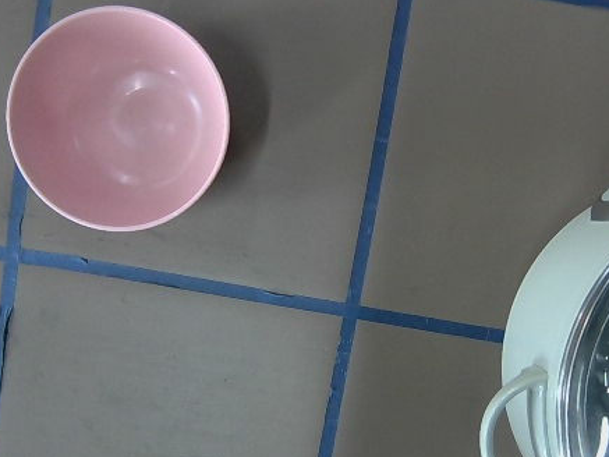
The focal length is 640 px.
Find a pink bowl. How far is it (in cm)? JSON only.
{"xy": [119, 116], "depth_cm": 43.4}
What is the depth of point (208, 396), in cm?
46.1
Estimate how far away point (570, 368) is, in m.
0.322
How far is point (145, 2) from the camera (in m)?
0.439
